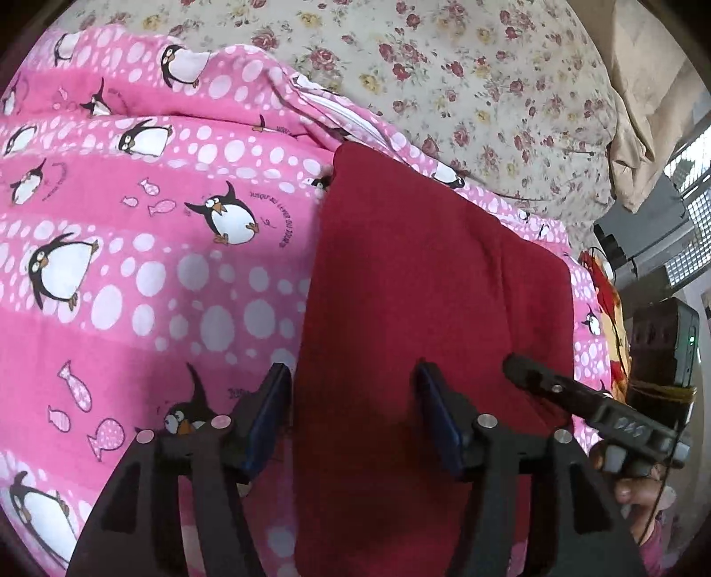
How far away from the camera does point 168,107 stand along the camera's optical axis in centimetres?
15.6

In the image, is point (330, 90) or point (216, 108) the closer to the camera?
point (216, 108)

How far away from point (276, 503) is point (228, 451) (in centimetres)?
5.3

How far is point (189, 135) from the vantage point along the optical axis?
0.177 meters

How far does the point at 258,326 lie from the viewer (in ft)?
0.448

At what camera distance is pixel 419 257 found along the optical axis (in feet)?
0.472

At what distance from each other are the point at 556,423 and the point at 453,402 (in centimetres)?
10.8

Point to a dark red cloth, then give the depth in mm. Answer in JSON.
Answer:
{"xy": [426, 284], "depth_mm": 139}

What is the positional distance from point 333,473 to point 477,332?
106mm

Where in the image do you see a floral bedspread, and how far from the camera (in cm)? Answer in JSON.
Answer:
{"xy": [480, 80], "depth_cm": 26.7}

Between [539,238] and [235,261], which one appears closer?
[235,261]

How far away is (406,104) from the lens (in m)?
0.247

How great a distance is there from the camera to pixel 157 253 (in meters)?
0.121

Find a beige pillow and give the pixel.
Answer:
(640, 89)

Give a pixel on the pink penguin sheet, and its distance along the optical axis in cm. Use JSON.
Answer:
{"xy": [133, 248], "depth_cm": 11.4}

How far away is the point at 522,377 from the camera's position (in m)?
0.140

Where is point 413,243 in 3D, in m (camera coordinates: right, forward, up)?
(0.032, 0.146, 0.030)

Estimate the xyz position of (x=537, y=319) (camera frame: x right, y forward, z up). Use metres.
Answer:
(0.127, 0.160, -0.016)

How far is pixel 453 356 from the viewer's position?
13.2 centimetres

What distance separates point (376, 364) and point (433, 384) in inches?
0.99

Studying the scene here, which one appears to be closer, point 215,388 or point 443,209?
point 215,388
